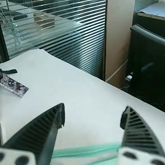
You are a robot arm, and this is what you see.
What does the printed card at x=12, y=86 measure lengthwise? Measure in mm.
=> Roughly 94 millimeters
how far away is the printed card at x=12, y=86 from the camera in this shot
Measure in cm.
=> Roughly 53.0 centimeters
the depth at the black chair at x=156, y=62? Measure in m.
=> Roughly 0.541 meters
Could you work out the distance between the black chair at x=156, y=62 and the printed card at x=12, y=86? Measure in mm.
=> Roughly 505 millimeters
